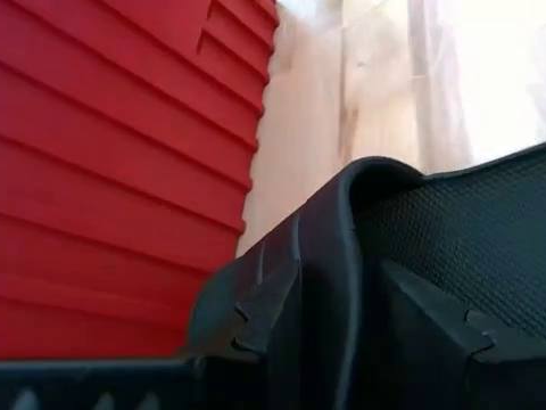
Input: The spot at pixel (247,195) is it farther from camera than the spot at pixel (449,346)?
[A] Yes
[B] No
Output: [A]
Input: What's the camera depth reading for the spot at pixel (313,136)?
[A] 105 mm
[B] 153 mm
[C] 221 mm
Output: [C]
Input: Depth-wise, the spot at pixel (324,234) or the spot at pixel (19,207): which comes first?
[A] the spot at pixel (324,234)
[B] the spot at pixel (19,207)
Output: [A]
Input: Estimate the distance between the camera and the spot at pixel (296,331).
[A] 92 mm
[B] 30 mm
[C] 160 mm
[D] 53 mm
Output: [A]
Input: Camera distance of the spot at pixel (328,386)?
[A] 42 mm
[B] 86 mm
Output: [B]
